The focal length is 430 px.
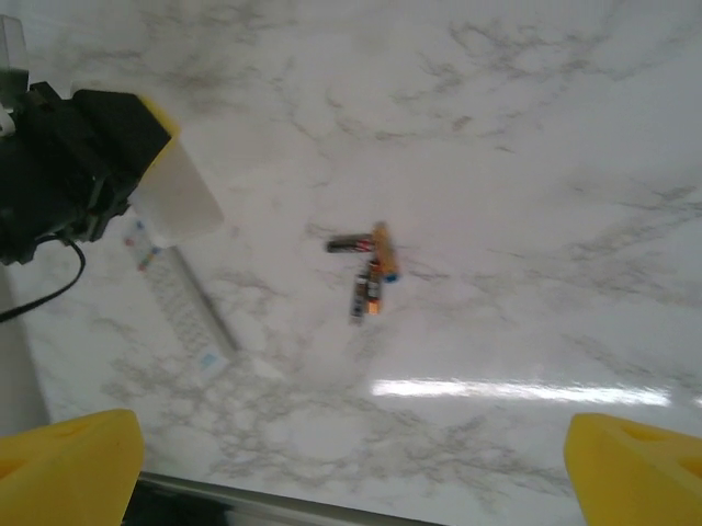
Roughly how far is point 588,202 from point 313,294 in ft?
0.717

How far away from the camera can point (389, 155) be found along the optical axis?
316 mm

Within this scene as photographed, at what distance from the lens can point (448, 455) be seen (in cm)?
34.0

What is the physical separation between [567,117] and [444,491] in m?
0.292

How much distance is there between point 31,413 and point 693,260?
2.837ft

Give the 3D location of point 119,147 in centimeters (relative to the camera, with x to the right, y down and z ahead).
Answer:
(-14.0, -7.2, 25.8)

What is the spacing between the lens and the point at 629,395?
270mm

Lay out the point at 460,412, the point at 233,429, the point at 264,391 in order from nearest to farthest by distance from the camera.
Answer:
the point at 460,412 < the point at 264,391 < the point at 233,429

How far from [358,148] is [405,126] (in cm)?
4.0

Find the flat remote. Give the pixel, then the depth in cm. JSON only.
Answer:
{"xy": [183, 309], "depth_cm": 42.6}

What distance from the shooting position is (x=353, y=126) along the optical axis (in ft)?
1.066

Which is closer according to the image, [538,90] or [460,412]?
[538,90]

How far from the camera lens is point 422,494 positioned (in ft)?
1.177

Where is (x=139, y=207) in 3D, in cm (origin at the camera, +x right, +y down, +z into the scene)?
(-13.6, -3.8, 27.6)

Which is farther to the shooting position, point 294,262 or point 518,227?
point 294,262

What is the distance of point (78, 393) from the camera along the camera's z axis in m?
0.601

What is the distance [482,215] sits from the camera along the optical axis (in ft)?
0.961

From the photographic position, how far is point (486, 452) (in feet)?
1.064
